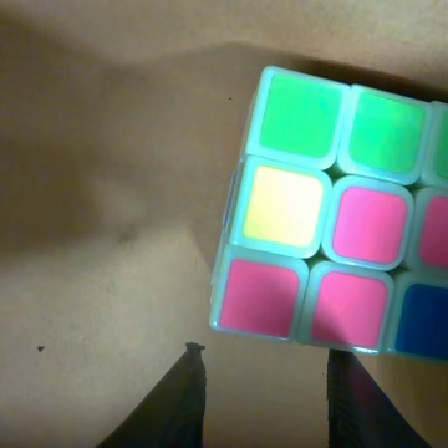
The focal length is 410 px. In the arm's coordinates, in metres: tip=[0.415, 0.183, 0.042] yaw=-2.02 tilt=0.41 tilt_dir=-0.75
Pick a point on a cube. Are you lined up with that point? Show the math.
Cube: at (370, 215)
Spot straight below the gripper: (237, 316)
Offset right in the picture ≈ 0.023 m
Offset up in the picture ≈ 0.037 m
Picture right, in the arm's axes = (cos(yaw), sin(yaw)) = (cos(-2.02), sin(-2.02)) = (-0.434, -0.901)
Picture up, in the arm's axes = (-sin(yaw), cos(yaw)) = (0.901, -0.434)
Move = offset right × picture right + offset up × picture up = 0.023 × (-0.434, -0.901) + 0.037 × (0.901, -0.434) = (0.023, -0.037) m
New position = tip + move = (0.415, 0.183) + (0.023, -0.037) = (0.438, 0.146) m
Length of the move = √(0.023² + (-0.037)²) = 0.044 m
Lined up (within 0.02 m)? 0.044 ≥ 0.02, so no
